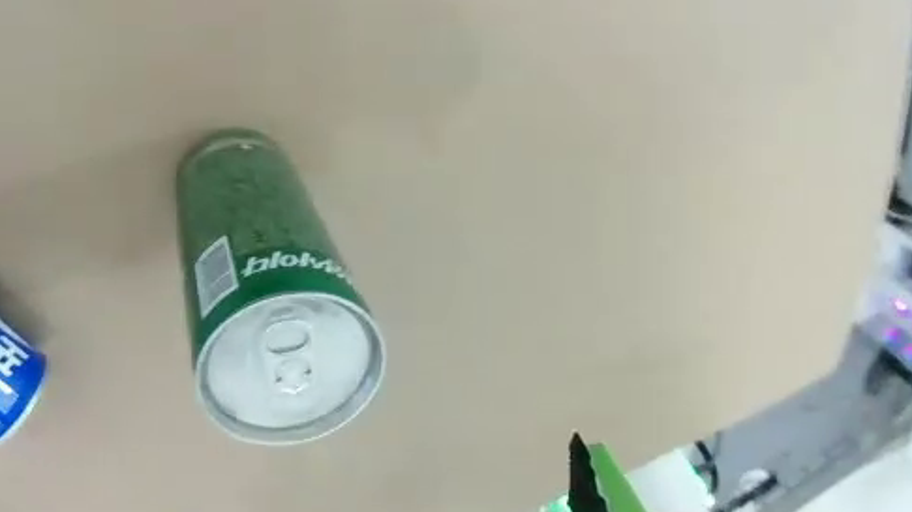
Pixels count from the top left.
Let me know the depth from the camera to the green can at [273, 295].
Estimated at 16.8 centimeters.
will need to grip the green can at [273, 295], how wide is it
4.6 centimeters, roughly.
